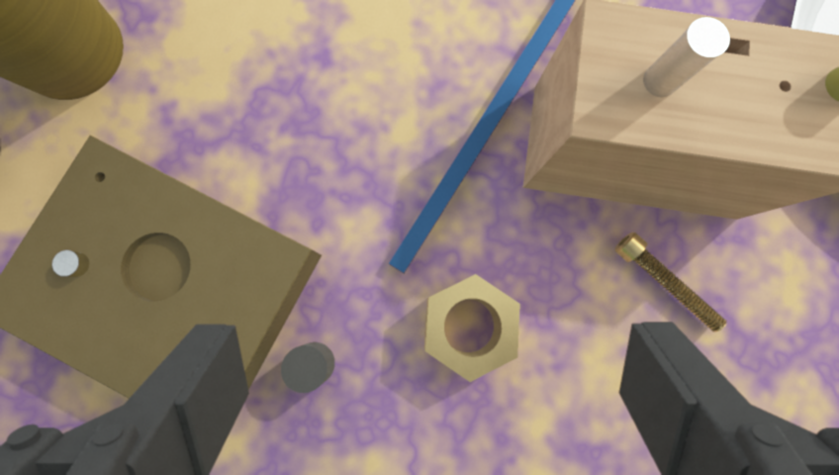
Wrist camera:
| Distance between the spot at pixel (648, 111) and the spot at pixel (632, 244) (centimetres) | 7.1 |
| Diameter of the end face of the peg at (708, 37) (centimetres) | 1.2 |
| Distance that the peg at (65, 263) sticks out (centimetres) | 0.7 |
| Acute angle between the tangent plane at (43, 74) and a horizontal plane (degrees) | 84 |
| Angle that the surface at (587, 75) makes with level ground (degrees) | 0 |
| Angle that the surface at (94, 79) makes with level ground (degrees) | 84 |
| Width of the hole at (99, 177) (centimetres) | 0.4 |
